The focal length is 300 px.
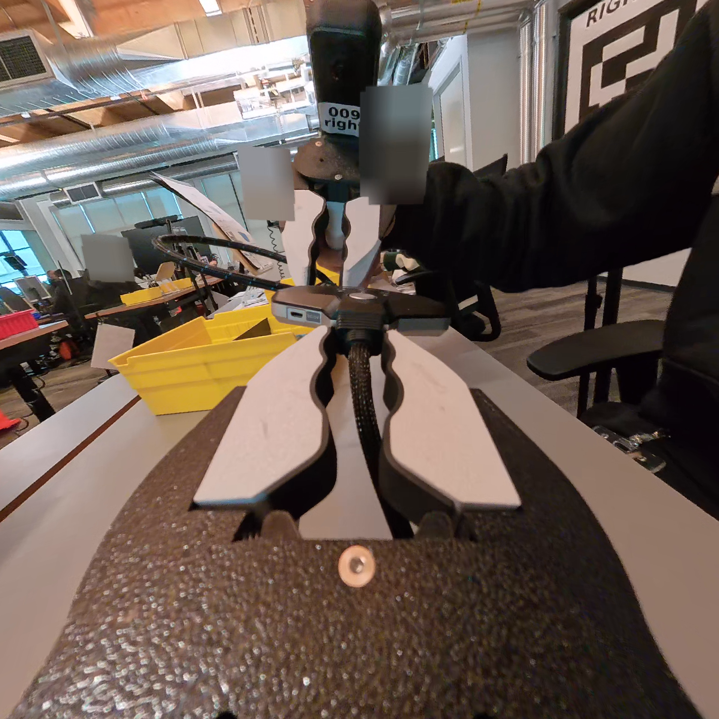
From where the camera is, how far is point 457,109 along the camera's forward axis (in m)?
3.727

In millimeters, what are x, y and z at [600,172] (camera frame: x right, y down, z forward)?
(254, -198, 319)

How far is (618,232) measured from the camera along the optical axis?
1.072 feet

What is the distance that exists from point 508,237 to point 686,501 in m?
0.289

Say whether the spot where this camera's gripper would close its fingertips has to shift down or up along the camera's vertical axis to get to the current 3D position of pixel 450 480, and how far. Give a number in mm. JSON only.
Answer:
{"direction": "down", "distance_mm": 37}

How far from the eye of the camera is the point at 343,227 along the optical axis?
0.779 ft

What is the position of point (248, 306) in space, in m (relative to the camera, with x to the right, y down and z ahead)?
(-0.461, -0.221, 1.258)

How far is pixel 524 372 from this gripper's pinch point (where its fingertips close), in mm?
1843

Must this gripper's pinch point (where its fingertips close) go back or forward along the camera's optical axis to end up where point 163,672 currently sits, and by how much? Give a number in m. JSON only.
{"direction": "back", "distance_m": 0.104}

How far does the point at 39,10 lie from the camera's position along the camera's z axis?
2.840 metres

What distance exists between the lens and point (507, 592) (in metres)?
0.046

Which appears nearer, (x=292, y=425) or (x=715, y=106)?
(x=292, y=425)

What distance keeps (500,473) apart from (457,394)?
0.027 metres

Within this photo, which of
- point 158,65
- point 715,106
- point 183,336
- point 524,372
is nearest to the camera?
point 715,106

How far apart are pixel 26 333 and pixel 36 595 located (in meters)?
2.067

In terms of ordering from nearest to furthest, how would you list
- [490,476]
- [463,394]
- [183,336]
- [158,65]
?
[490,476]
[463,394]
[183,336]
[158,65]

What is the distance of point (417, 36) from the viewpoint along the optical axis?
2.815m

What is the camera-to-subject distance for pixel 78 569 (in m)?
0.239

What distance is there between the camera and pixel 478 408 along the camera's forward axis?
0.085 m

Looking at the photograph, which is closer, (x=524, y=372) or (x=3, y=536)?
(x=3, y=536)

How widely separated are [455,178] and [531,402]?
25.4 cm

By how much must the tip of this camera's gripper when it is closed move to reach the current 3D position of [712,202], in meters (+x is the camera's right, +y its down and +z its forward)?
(0.314, -0.129, 0.125)

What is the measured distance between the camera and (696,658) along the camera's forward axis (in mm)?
131

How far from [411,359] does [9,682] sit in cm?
30.1

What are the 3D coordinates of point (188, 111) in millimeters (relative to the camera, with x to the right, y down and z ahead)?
(-2573, -3740, 4541)

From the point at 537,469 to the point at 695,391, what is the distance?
1.071 feet

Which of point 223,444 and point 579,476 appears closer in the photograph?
point 223,444
